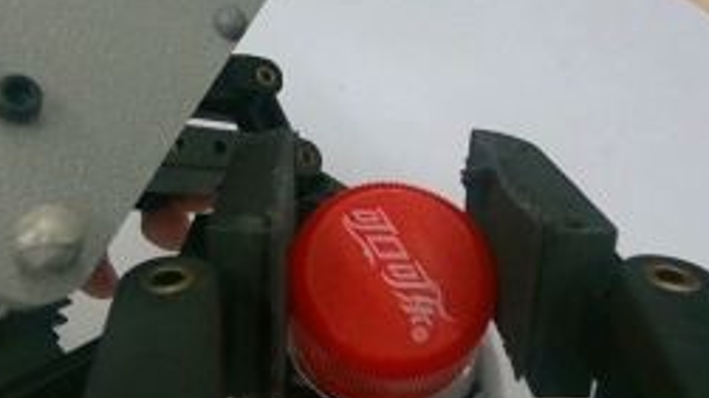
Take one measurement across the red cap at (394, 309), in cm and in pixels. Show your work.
Physical size: about 3.1 cm
Endpoints: (289, 309), (492, 309)
Size in the image = 492 - 289 = 203 px
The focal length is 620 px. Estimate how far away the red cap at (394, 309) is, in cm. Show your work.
Depth = focal length * physical size / size in the image = 620 * 3.1 / 203 = 9.5 cm
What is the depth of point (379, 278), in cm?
9.1
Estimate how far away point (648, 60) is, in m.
0.379
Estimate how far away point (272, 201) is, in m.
0.092
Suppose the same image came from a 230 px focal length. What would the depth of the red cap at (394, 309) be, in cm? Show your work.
Depth = focal length * physical size / size in the image = 230 * 3.1 / 203 = 3.5 cm
